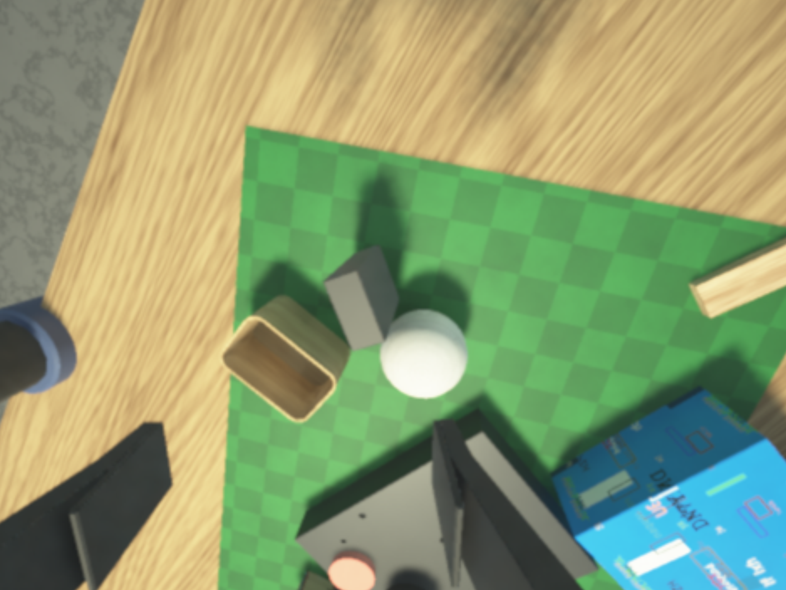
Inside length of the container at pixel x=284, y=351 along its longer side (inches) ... 3.2
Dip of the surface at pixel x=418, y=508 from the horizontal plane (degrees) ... 0
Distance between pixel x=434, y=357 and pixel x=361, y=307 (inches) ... 2.7
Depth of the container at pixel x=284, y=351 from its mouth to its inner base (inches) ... 2.1
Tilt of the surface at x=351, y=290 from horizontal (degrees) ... 0
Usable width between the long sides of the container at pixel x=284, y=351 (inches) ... 2.0
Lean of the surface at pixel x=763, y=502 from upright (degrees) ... 90
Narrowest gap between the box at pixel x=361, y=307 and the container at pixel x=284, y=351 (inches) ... 1.8
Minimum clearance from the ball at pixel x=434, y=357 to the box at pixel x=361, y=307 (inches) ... 0.3
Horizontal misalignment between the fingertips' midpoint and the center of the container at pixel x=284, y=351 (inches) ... 3.7
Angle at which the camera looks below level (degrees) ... 72
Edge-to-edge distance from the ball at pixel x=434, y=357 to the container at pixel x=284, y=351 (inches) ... 1.4
